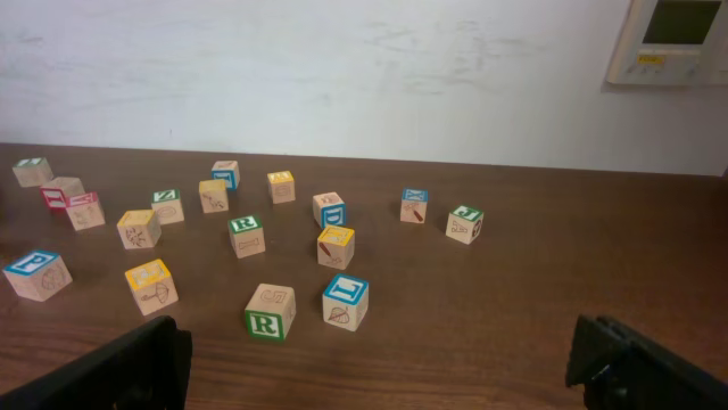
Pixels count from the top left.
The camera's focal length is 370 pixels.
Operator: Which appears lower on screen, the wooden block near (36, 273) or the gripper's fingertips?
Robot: The gripper's fingertips.
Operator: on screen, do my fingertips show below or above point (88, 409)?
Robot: Above.
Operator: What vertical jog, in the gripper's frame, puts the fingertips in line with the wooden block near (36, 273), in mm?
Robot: Down: 117 mm.
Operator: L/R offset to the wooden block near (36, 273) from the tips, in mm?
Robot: Left: 284 mm.
